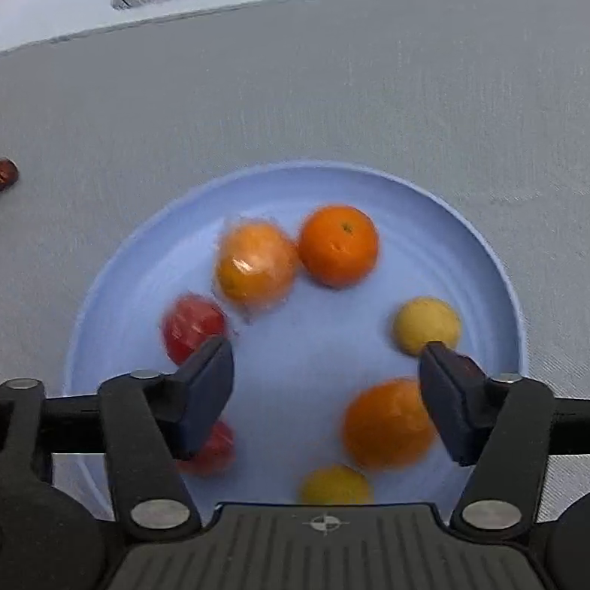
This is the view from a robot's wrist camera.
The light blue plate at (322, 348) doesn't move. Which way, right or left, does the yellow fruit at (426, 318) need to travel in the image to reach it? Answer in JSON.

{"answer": "left"}

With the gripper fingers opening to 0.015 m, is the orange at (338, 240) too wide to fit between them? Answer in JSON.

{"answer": true}

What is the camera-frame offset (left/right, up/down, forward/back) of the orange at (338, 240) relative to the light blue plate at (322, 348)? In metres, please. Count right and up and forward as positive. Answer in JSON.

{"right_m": 0.007, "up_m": 0.048, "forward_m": -0.001}

